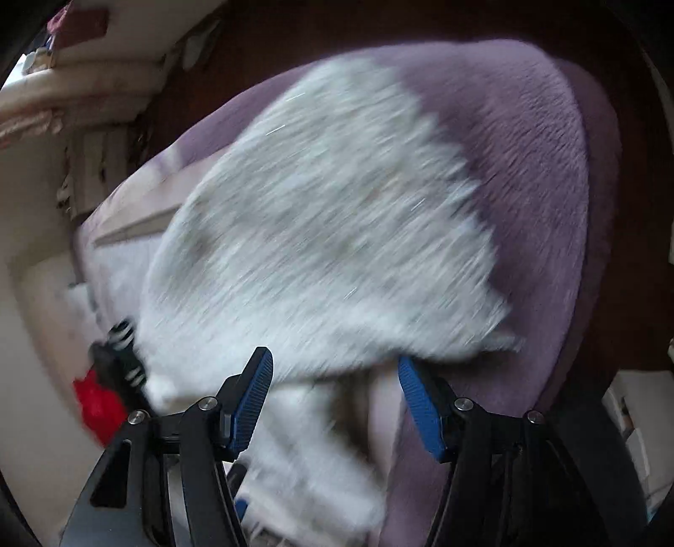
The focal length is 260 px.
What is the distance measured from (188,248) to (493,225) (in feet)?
0.521

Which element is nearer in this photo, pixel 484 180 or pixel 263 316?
pixel 484 180

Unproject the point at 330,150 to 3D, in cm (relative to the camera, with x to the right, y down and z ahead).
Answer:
(-0.1, -5.8, 10.1)

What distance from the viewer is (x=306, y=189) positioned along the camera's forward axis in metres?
0.108

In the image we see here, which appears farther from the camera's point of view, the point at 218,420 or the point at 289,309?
the point at 289,309

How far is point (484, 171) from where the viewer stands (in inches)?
3.40

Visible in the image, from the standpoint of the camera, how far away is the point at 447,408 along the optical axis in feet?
0.226

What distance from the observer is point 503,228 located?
91 millimetres

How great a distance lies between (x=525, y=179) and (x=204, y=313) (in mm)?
181

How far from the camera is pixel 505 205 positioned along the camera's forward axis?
88 millimetres

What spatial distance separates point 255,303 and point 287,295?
2.0 centimetres

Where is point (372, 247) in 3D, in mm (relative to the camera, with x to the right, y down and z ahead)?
(16, -16, 105)

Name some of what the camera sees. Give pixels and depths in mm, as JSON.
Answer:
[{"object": "purple blanket", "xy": [527, 147], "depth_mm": 75}]

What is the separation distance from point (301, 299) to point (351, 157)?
0.067m

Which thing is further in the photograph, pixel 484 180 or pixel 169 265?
pixel 169 265

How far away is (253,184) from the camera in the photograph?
0.116 metres

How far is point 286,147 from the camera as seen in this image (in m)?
0.105

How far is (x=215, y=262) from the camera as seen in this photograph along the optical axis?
0.443 ft
